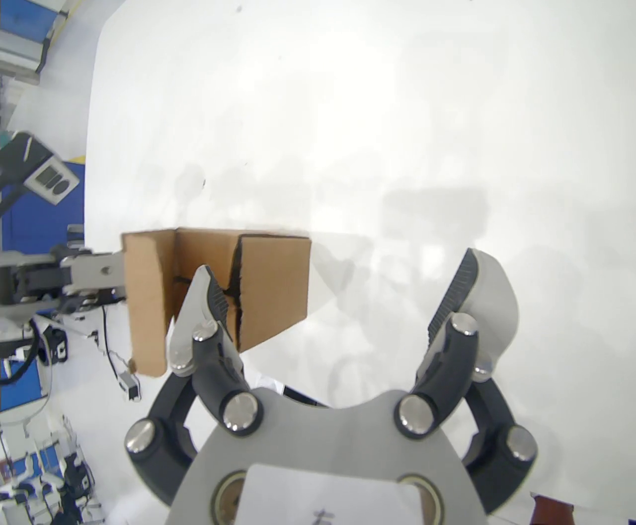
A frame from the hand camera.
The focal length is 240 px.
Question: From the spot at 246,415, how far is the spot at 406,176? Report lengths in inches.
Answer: 6.9 in

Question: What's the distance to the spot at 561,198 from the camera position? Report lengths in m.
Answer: 0.135 m

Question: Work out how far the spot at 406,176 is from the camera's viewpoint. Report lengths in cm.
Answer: 17.8 cm

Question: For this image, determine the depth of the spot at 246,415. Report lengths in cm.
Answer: 5.3 cm

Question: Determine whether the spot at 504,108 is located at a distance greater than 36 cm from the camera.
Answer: no

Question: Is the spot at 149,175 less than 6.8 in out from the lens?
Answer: no

